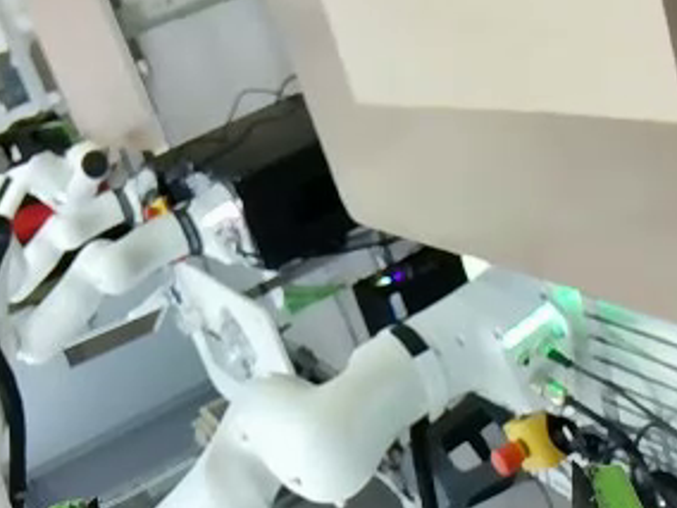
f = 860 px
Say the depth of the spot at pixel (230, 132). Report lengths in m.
Around 2.472m.
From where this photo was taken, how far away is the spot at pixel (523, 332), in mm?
Depth: 983mm.
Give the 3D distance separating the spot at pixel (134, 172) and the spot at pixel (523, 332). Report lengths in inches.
It comes to 57.3in.
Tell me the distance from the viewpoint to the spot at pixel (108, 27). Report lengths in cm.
About 181.2cm from the camera.
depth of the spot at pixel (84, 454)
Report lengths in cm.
The depth is 564.5cm.
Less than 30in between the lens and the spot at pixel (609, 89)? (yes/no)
Yes.
